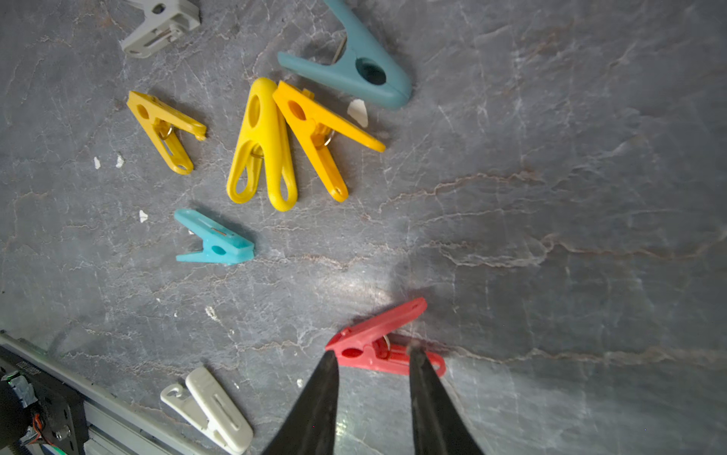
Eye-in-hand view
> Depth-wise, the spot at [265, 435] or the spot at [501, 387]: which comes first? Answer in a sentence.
The spot at [501, 387] is closest.
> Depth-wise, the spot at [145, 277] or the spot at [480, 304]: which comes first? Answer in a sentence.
The spot at [480, 304] is closest.
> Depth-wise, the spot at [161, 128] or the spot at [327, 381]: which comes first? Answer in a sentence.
The spot at [327, 381] is closest.
